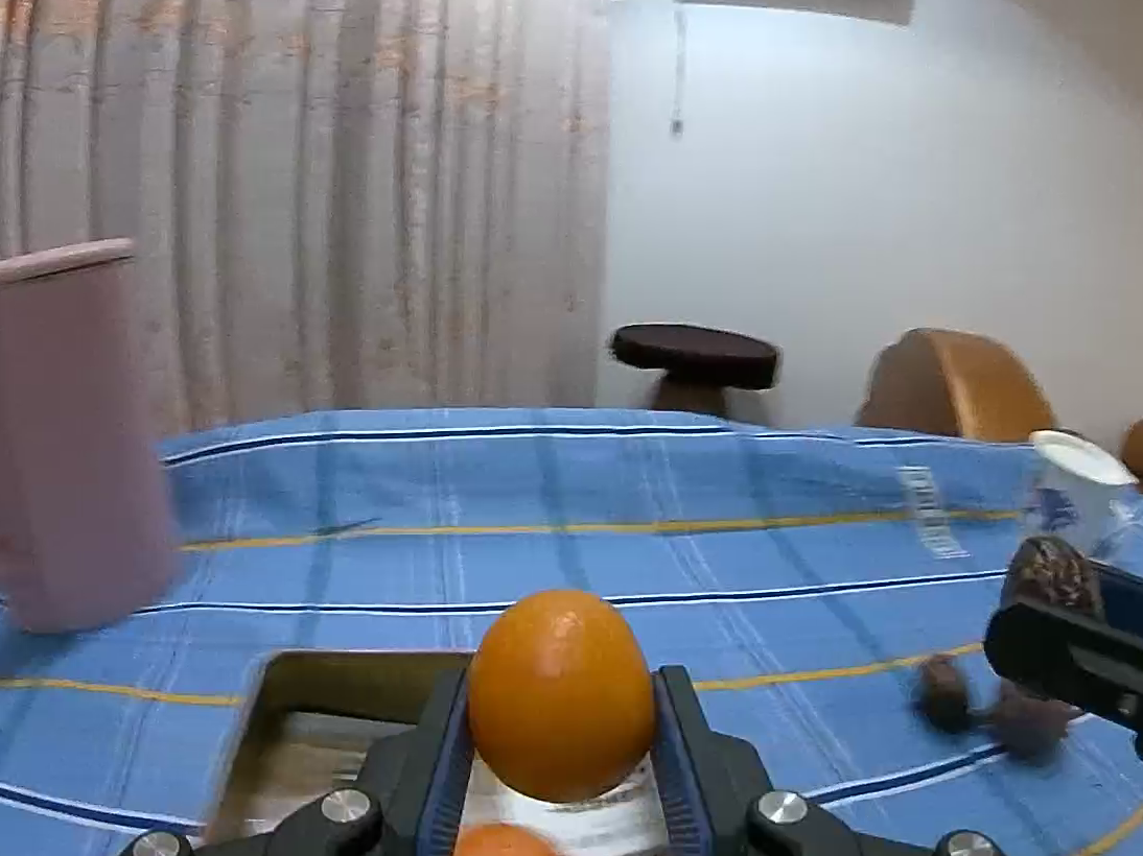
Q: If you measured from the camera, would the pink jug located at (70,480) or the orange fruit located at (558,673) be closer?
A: The orange fruit
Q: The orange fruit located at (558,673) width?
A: 3.2 centimeters
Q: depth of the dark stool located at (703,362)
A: 209.7 centimeters
